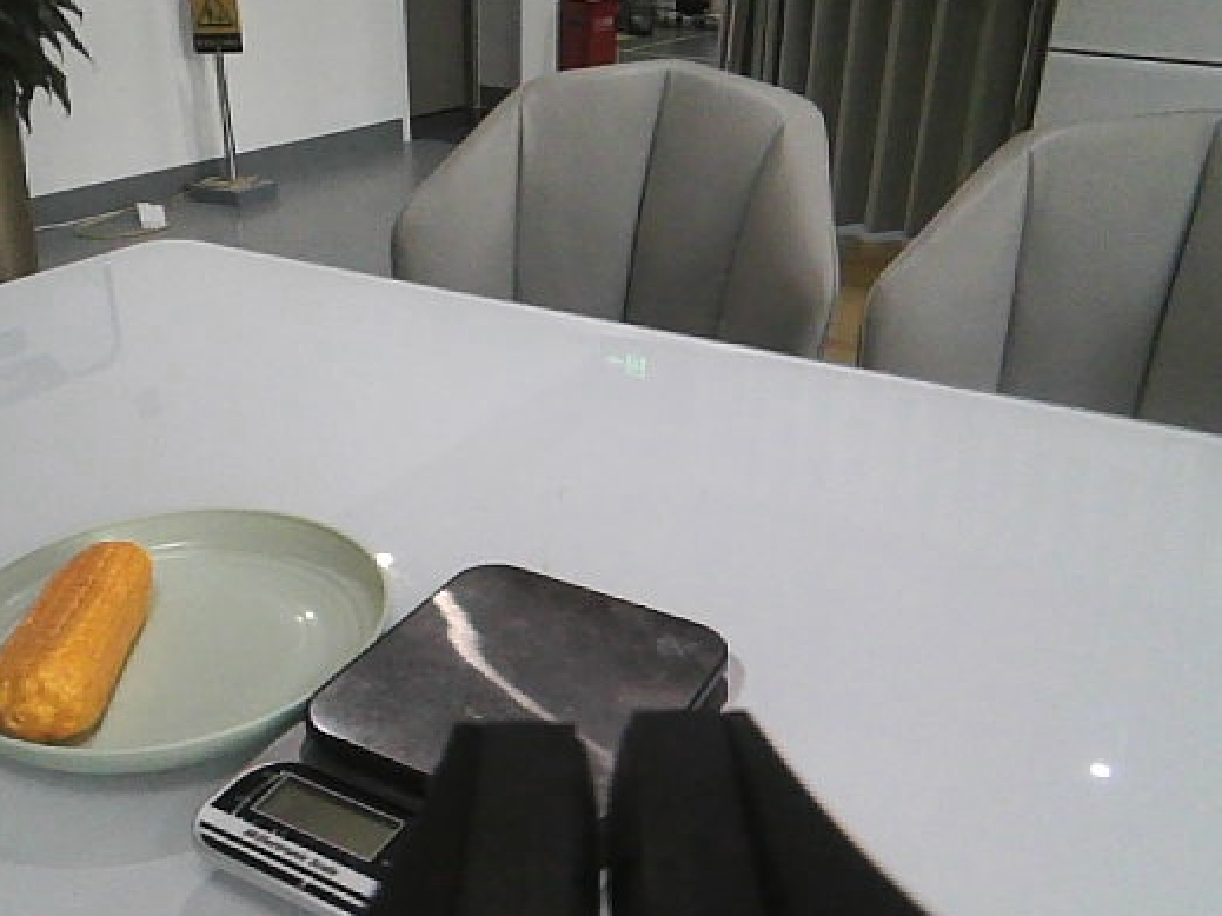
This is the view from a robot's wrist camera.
Q1. Of the two sideways gaps around the plate @ [269, 601], is the gap to the left border the smaller one? Answer in JSON.
A1. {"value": "yes"}

Q2. Within the frame, could more equal-width items be lined up side by side to the right of the corn than to its left? Answer in JSON.
A2. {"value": "yes"}

